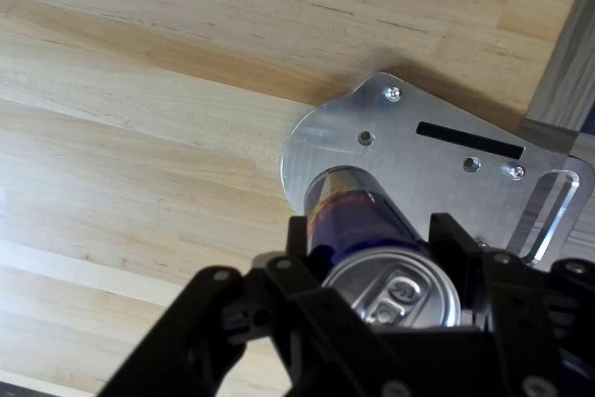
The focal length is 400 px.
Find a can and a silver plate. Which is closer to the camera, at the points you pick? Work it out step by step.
Can: pixel (393, 284), depth ~ 13.3 cm
Silver plate: pixel (493, 202), depth ~ 39.3 cm
Compare the depths: 13.3 < 39.3
Closer to the camera: can
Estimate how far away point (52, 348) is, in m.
0.518
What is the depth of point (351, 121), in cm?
37.4
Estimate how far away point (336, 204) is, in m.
0.179
